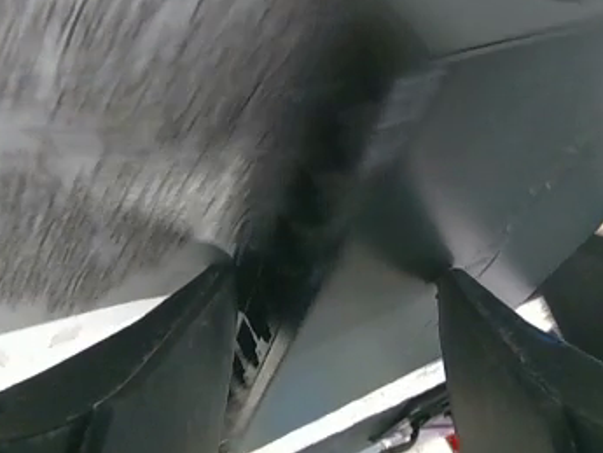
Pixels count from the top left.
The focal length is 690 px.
From the lens, the spot at pixel [448, 249] is about 0.145 m away.
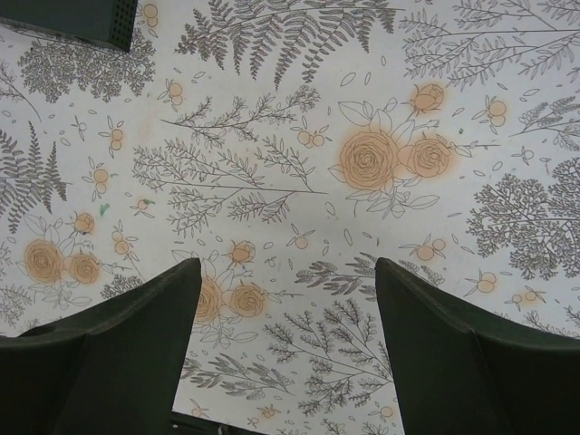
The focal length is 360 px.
From the lens, the spot at pixel [113, 219] is about 0.292 m away.
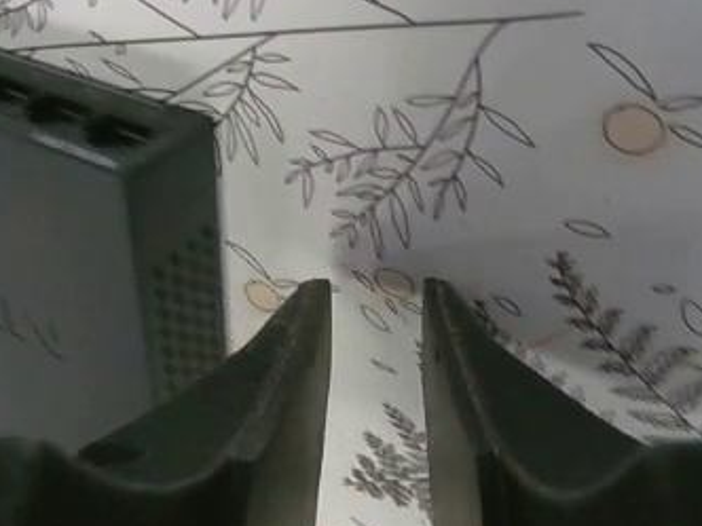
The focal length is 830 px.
From the lens, the spot at pixel [700, 178] is about 0.115 m away.
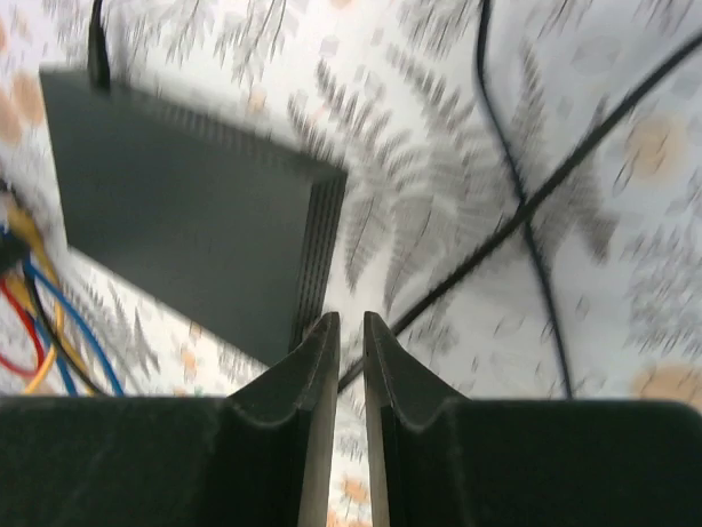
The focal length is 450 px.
From the lens, the spot at pixel [453, 373] is about 0.187 m away.
